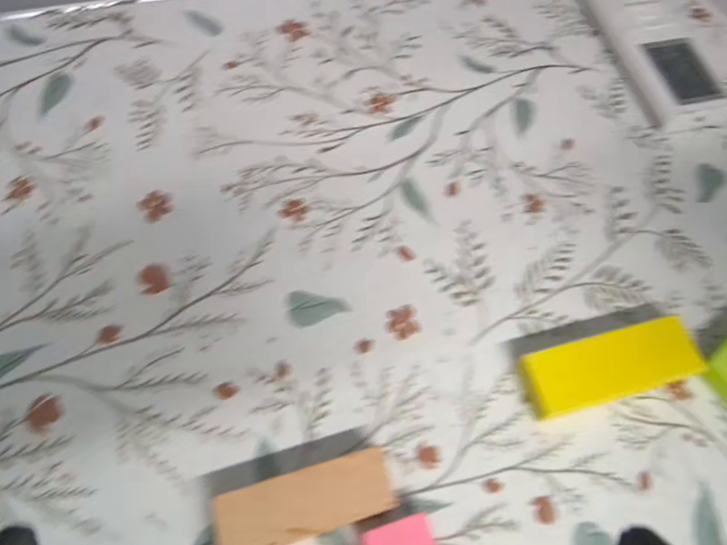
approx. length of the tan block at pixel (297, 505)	2.9 inches
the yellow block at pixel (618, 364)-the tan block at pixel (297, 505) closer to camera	the tan block
